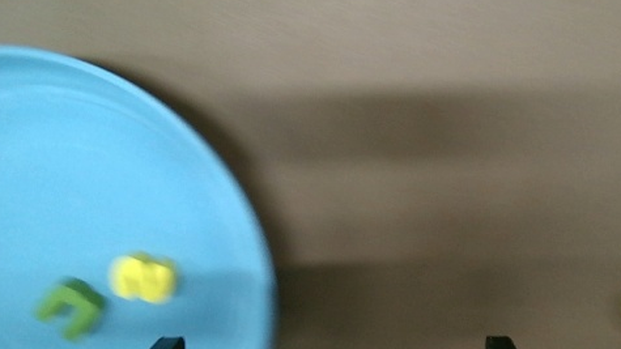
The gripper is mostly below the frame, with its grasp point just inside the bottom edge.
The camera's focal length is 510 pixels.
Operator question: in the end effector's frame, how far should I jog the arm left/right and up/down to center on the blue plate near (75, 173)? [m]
Shift 0.11 m left and 0.05 m up.

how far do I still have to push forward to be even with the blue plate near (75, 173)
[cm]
Around 5 cm to go.

